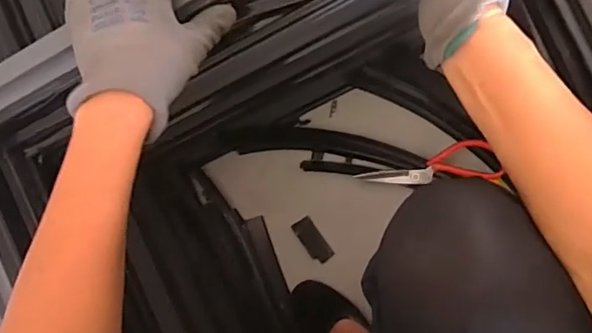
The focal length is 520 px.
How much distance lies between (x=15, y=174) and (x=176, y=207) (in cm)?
33.2

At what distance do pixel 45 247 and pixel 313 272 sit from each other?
1.605 ft

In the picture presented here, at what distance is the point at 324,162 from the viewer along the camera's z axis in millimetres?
769

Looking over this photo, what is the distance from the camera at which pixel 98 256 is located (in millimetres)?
349

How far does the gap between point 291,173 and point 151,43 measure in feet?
1.37

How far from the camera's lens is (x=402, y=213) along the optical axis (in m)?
0.34

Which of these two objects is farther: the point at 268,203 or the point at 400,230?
the point at 268,203

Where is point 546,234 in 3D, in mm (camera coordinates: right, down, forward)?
(161, 43, 321)

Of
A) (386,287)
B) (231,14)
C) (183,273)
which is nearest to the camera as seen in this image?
(386,287)

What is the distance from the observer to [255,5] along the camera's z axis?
455mm

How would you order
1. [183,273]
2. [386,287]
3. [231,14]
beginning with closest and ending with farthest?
[386,287] → [231,14] → [183,273]

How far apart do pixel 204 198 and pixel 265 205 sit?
3.92 inches

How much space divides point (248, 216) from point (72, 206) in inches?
17.92

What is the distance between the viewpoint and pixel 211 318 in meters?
0.73

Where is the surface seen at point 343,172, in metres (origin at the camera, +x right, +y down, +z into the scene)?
(0.071, 0.009, 0.768)

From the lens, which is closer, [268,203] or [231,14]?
[231,14]

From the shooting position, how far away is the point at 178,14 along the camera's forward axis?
1.379ft

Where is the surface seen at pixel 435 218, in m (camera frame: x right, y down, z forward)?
(0.088, 0.033, 0.318)

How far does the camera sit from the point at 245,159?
2.617 feet

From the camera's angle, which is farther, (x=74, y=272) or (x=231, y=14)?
(x=231, y=14)

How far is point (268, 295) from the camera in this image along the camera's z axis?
2.613ft

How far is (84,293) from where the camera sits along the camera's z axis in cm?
33.6

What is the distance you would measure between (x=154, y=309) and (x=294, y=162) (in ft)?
0.95
